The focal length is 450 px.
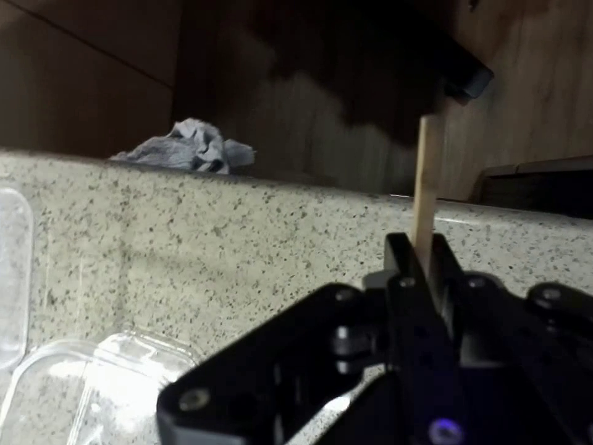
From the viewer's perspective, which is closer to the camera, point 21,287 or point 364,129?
point 21,287

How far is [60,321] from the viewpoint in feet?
1.378

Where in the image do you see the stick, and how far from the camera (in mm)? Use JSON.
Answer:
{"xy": [425, 180], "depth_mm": 151}

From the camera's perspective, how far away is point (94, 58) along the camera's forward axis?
81.3 centimetres

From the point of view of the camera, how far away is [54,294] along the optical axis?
41.9 cm

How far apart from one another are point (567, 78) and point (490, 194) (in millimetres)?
413

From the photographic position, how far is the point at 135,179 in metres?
0.403

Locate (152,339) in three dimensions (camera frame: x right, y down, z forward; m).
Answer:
(-0.125, 0.102, 0.409)

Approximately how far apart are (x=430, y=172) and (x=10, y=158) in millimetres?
400

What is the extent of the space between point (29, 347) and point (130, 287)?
0.108m

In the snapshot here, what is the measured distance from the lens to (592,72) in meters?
1.154

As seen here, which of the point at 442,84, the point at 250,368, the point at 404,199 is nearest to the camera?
the point at 250,368

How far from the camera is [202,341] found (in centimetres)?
40.3

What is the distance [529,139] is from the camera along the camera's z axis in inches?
46.17

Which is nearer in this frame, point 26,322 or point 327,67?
point 26,322

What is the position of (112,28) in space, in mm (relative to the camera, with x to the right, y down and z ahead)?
(-328, -350, 850)

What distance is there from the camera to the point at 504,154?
1174 mm

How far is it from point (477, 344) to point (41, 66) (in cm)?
75.3
